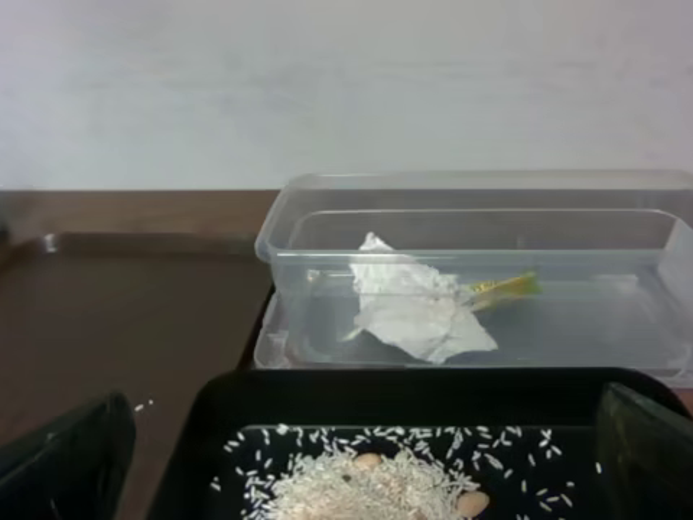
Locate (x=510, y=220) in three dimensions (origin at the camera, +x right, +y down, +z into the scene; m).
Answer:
(0.134, -0.032, 0.381)

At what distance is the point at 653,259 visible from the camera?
0.363m

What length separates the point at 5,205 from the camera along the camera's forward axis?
0.624 meters

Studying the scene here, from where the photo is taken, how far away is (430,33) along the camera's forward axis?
0.509 metres

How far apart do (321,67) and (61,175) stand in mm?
395

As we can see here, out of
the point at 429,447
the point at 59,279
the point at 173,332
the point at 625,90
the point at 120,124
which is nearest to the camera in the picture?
the point at 429,447

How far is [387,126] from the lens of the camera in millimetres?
564

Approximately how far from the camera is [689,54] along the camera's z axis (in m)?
0.490

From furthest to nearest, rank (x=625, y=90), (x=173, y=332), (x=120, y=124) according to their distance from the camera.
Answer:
(x=120, y=124) > (x=625, y=90) > (x=173, y=332)

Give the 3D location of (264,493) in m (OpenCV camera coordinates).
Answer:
(-0.044, 0.126, 0.253)

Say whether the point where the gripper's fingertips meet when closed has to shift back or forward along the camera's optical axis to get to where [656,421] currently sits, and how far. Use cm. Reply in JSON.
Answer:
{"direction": "back", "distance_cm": 2.1}

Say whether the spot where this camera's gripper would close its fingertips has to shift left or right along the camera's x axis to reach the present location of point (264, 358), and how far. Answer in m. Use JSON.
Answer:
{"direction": "left", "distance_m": 0.060}

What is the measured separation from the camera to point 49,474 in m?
0.076

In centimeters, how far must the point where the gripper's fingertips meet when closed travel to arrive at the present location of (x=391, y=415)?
20.3

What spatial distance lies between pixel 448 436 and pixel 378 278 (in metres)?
0.104

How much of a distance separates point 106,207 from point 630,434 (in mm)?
640

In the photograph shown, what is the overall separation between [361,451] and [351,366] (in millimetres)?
64

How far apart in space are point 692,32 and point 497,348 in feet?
1.395

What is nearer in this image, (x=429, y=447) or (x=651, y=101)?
(x=429, y=447)

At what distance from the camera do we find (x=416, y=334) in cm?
31.1

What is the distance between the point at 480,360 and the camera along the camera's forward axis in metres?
0.320

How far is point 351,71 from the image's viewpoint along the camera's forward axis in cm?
53.8

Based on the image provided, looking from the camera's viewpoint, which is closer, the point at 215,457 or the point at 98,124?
the point at 215,457

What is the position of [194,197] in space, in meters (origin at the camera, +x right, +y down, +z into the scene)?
(-0.199, -0.082, 0.616)

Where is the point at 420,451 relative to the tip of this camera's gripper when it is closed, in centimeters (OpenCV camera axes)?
(4.2, 7.6, 17.6)

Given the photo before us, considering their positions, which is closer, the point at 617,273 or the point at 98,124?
the point at 617,273

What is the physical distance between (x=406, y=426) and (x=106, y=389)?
0.680 feet
